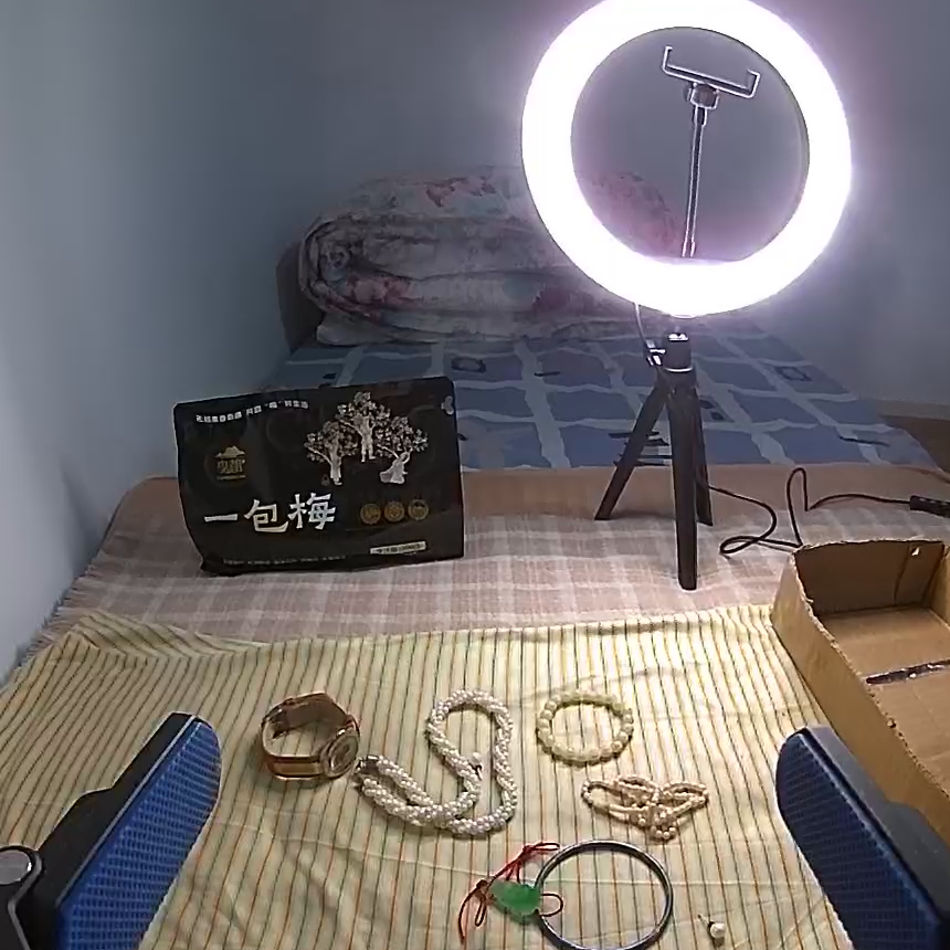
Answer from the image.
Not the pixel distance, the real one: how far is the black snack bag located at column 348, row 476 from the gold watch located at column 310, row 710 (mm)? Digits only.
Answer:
210
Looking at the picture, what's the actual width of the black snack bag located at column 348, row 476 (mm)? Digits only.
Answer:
146
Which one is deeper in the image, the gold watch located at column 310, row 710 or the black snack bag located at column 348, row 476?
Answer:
black snack bag
